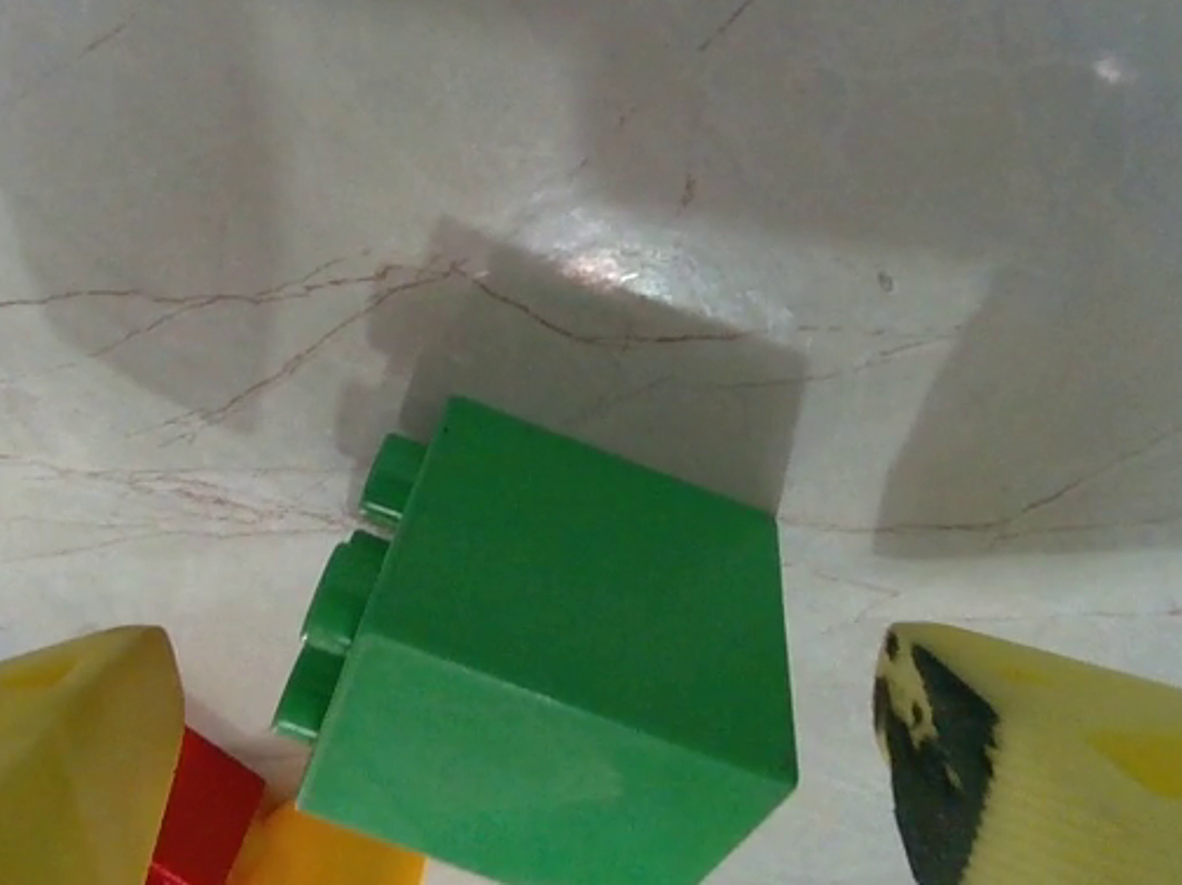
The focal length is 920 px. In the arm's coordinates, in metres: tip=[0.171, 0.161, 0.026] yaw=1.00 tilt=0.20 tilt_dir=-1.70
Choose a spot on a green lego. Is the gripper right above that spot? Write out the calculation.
Green lego: pixel (539, 696)
Where the gripper would land: (525, 673)
Offset right in the picture ≈ 0.003 m
Offset up in the picture ≈ 0.014 m (as if seen from straight overhead; perspective puts the point's pixel below the landing spot)
Picture right, in the arm's axes = (cos(yaw), sin(yaw)) = (cos(1.00), sin(1.00)) = (0.540, 0.841)
Picture up, in the arm's axes = (-sin(yaw), cos(yaw)) = (-0.841, 0.540)
Move = offset right × picture right + offset up × picture up = 0.003 × (0.540, 0.841) + 0.014 × (-0.841, 0.540) = (-0.010, 0.010) m
Target = tip + move = (0.171, 0.161) + (-0.010, 0.010) = (0.161, 0.171) m
Distance to move = √((-0.010)² + 0.010²) = 0.014 m
Lined up (within 0.02 m)? 0.014 < 0.02, so yes
